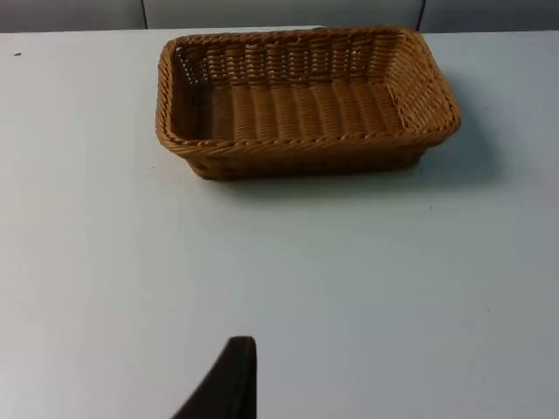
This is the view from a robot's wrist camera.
From the lens, the point at (447,255) is about 498 millimeters away.
The distance from the camera to the point at (76,114) is 619 millimeters.
Weighing the basket at (306,101) against the point at (463,204) for camera distance, the nearer is the point at (463,204).
The z-distance from the camera to the point at (31,314) is 445 millimeters.
The camera depth at the point at (470,55) is 726 millimeters.
In the real scene, the point at (360,264) and the basket at (306,101) are separated by 238 millimeters, point to point.
By my estimate, the point at (360,264) is 487 millimeters from the camera.
The distance between the lens and the point at (62,116) is 616 millimeters.
